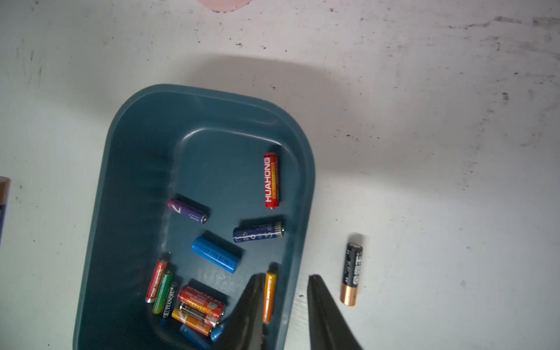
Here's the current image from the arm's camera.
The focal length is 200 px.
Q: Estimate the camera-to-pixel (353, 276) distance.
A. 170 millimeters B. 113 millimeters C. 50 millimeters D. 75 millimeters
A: A
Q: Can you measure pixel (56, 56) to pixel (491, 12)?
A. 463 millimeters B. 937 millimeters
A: A
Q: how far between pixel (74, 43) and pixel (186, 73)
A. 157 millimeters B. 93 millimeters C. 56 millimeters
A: A
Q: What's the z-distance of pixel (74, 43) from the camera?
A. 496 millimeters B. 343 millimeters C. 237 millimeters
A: C
